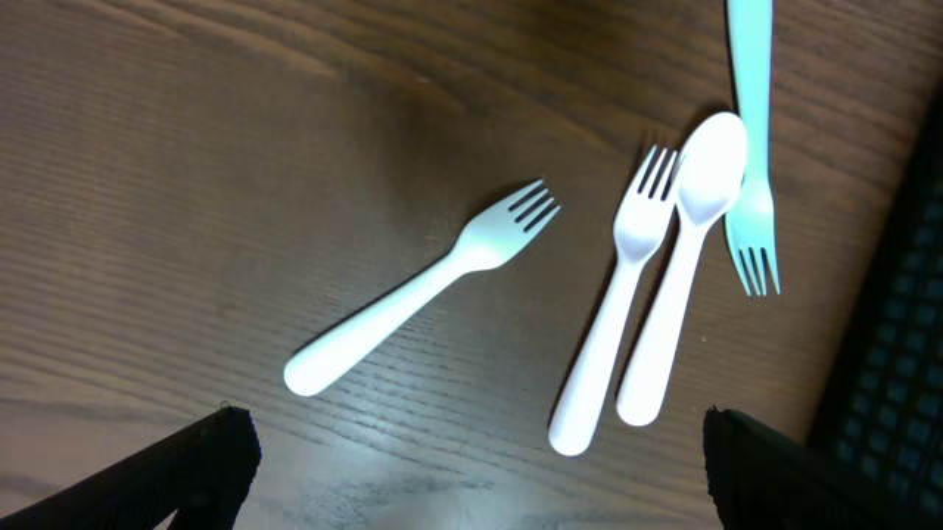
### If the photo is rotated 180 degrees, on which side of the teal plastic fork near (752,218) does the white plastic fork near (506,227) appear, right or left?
Right.

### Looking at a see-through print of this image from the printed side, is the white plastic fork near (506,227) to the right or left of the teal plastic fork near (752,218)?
Left.

